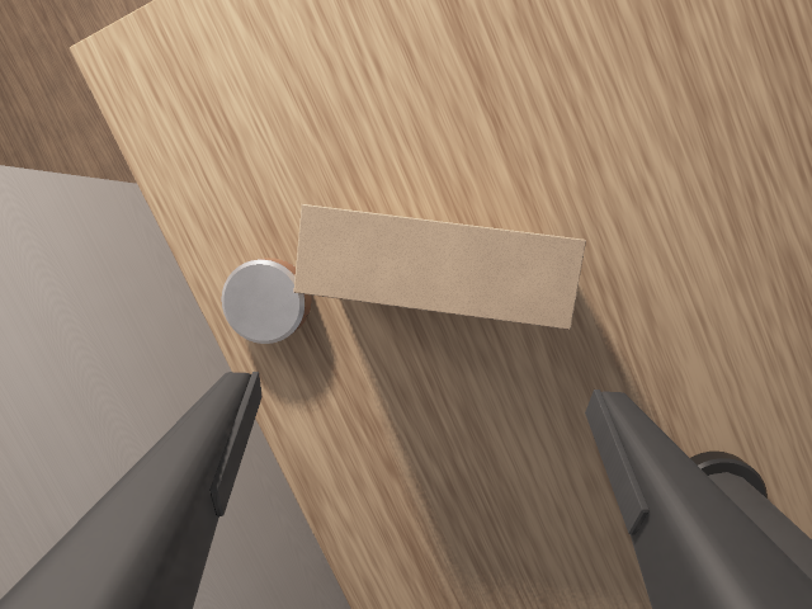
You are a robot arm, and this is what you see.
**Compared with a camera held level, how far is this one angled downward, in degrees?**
80

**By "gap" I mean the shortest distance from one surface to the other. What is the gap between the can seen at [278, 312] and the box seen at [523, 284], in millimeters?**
24

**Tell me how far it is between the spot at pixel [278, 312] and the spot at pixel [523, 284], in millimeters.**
248

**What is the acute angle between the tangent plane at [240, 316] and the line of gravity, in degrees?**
90

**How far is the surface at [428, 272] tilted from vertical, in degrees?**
90

